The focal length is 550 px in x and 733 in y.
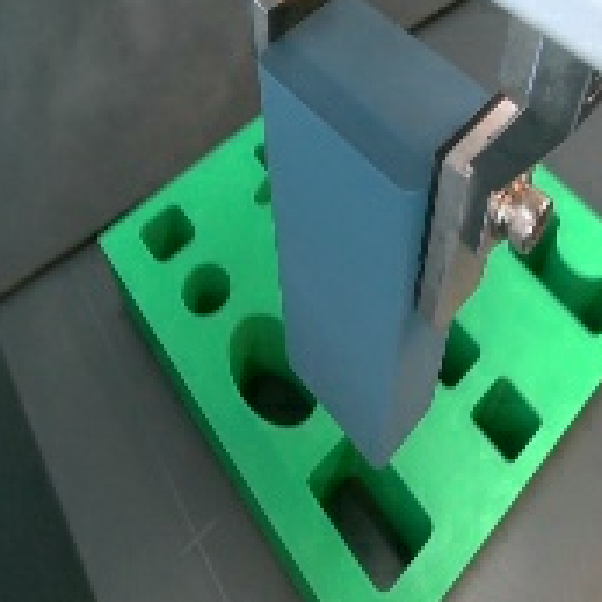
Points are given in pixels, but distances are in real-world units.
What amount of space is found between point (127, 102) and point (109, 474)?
0.622 ft

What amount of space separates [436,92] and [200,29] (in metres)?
0.308

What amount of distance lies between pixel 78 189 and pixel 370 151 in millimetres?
306

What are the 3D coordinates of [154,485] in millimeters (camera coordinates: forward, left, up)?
(305, 81, -77)

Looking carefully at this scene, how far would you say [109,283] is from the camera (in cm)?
36.7

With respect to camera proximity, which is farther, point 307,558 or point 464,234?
point 307,558

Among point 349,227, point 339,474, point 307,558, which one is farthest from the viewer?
point 339,474

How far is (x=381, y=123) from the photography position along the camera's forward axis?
12.2 centimetres

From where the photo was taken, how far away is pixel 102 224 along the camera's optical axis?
38.3 centimetres

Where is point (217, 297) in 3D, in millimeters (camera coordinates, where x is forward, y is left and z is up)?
(326, 49, 1)

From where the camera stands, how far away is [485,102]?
12.2 cm

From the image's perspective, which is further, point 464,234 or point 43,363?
point 43,363

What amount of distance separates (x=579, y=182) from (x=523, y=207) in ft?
1.091

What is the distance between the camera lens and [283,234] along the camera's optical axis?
0.541 ft

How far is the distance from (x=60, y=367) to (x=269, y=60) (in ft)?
0.850

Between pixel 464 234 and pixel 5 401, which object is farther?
pixel 5 401

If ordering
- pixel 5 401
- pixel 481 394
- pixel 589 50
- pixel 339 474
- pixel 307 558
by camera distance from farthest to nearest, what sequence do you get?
pixel 5 401 > pixel 339 474 > pixel 481 394 > pixel 307 558 > pixel 589 50

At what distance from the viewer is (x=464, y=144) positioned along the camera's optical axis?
0.358 feet

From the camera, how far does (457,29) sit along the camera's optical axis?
47.3 cm

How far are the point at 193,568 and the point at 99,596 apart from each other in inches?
1.90

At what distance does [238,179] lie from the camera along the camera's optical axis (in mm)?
336

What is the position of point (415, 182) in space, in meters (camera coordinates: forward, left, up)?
(0.112, -0.024, 0.018)

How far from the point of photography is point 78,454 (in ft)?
1.034
